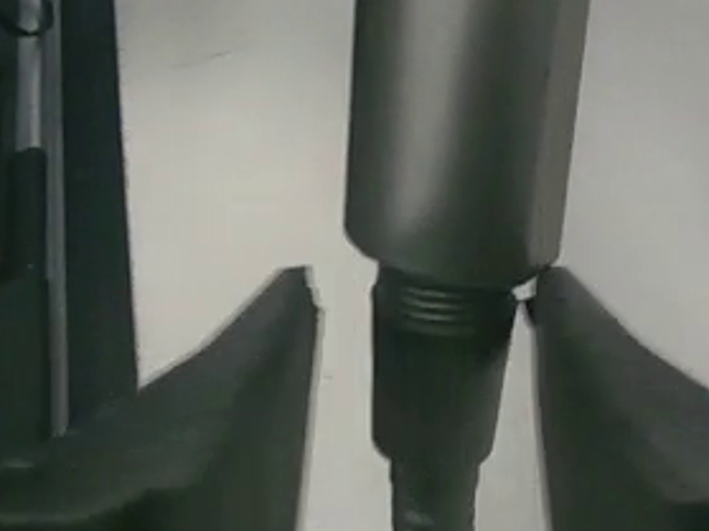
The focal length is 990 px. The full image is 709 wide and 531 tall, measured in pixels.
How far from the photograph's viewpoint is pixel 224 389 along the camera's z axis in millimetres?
100

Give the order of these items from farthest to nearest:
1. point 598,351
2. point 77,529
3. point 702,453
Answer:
1. point 598,351
2. point 702,453
3. point 77,529

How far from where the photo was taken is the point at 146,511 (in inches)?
2.71

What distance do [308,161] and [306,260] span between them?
0.148 feet

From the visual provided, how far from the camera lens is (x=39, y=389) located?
14.74 inches

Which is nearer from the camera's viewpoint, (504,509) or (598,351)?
(598,351)

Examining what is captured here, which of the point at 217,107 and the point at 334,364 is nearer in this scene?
the point at 334,364

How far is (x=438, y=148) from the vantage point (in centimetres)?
12.8

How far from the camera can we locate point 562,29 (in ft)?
0.417

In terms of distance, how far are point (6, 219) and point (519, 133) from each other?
0.329 metres

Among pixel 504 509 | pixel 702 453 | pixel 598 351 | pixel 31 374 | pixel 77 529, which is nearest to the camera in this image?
pixel 77 529

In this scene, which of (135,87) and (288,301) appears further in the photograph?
(135,87)

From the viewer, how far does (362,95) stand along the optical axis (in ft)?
0.434

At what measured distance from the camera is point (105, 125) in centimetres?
43.9

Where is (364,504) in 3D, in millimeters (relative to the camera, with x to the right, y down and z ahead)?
(4, 75, 324)

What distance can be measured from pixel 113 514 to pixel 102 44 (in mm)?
428

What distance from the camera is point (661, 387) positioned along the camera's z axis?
0.318ft

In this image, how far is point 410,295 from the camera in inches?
5.42

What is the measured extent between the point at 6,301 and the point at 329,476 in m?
0.153

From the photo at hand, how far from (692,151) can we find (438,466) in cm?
24.4

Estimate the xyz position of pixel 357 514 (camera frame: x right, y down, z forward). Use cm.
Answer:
(0.1, 7.8, 32.3)

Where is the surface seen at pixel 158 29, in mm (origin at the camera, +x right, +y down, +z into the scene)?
(-90, -109, 456)

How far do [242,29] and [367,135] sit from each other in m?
0.326
